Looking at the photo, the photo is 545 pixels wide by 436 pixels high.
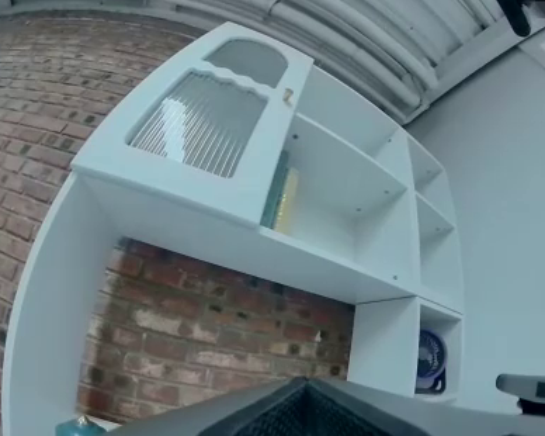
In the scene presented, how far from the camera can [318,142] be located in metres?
0.562

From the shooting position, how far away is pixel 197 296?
0.556 metres

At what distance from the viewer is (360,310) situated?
58.3cm

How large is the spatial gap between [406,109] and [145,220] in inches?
63.59

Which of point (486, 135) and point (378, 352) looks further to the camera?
point (486, 135)

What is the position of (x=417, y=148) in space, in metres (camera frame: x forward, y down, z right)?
(0.780, -0.323, 0.593)

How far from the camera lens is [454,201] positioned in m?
0.881

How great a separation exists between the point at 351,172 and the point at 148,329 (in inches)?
28.02

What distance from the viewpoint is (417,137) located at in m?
1.361

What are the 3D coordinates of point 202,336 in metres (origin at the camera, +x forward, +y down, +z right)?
(0.511, 0.311, -0.199)

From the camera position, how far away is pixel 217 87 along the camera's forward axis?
452 millimetres

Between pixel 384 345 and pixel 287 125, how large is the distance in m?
0.579

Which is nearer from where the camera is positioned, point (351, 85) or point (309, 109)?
point (309, 109)

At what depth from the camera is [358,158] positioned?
1.845 feet

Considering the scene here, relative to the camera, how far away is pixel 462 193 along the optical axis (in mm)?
852

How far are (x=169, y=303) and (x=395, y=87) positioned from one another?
1597 millimetres

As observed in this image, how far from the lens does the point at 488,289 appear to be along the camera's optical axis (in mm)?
546

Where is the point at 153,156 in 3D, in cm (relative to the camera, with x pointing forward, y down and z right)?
(32.1, -9.9, -18.3)

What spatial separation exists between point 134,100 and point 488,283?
3.932 feet

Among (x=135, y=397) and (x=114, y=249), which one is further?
(x=114, y=249)

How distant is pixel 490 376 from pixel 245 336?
33.14 inches

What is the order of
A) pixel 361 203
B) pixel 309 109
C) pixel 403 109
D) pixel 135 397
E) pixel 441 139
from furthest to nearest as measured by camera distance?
pixel 403 109 > pixel 441 139 > pixel 309 109 > pixel 361 203 > pixel 135 397

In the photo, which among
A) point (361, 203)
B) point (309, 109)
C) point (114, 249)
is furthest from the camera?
point (309, 109)
